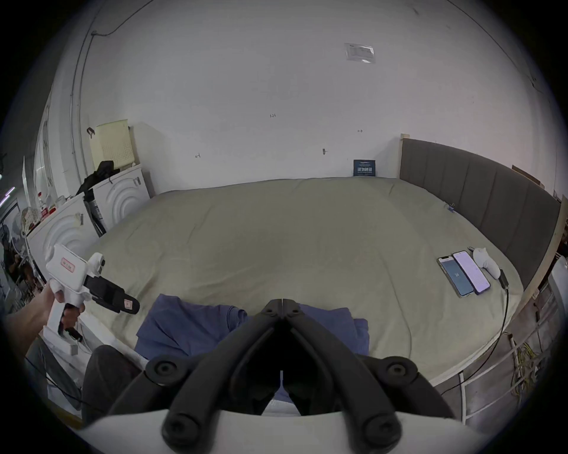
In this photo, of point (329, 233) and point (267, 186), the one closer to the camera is point (329, 233).
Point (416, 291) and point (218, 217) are 28.5 in apart.
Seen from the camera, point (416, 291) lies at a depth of 11.2 in.
